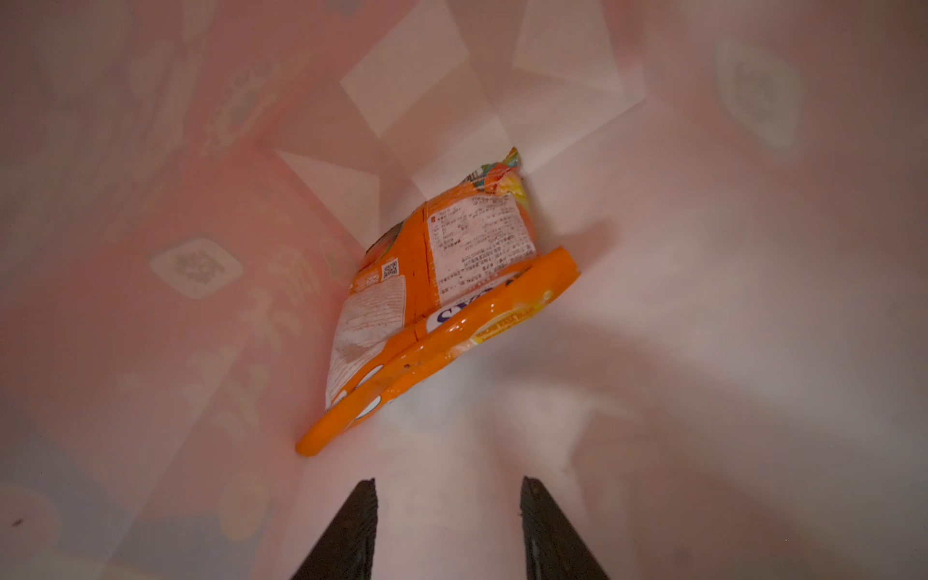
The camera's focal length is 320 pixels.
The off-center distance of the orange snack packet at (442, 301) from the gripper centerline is 0.5 centimetres left.
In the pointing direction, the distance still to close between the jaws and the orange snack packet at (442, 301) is 8.7 centimetres.
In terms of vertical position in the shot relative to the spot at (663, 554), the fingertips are further up.
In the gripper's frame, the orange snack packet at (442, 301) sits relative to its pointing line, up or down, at 1.6 centimetres up.
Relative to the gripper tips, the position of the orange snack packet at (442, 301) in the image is higher.
